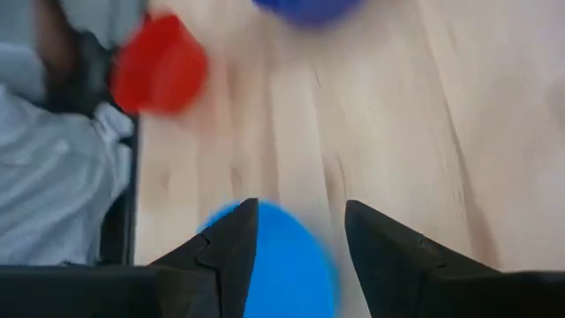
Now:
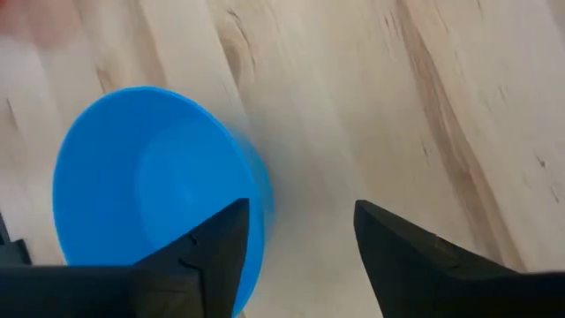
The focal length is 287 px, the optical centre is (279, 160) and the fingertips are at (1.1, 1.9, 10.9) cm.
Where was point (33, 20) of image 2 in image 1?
[201, 121]
